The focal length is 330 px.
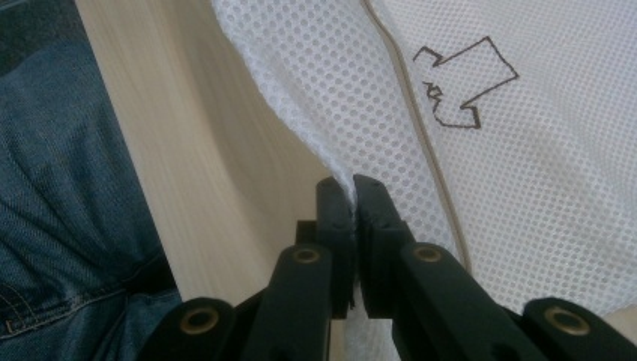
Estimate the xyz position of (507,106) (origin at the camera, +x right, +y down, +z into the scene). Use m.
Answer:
(0.113, -0.044, 0.193)

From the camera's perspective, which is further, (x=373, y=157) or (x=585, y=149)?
(x=585, y=149)

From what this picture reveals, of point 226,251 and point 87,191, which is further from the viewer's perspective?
point 87,191

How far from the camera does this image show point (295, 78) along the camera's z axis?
0.343ft

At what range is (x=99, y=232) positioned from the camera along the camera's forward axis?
0.249m

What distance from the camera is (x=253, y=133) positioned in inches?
7.72

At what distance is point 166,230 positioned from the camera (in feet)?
0.596

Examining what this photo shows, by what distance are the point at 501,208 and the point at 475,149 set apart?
3.6cm

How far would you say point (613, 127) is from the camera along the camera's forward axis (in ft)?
0.632

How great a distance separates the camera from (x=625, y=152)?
188 mm

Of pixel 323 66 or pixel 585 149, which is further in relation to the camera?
pixel 585 149

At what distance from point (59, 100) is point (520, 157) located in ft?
1.018

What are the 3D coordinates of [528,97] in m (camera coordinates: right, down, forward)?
(0.124, -0.049, 0.192)

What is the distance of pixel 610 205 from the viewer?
0.172 metres

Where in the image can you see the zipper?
(413, 97)

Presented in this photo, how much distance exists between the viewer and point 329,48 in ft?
0.345

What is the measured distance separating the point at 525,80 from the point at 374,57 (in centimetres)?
14.0

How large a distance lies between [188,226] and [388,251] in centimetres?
13.9
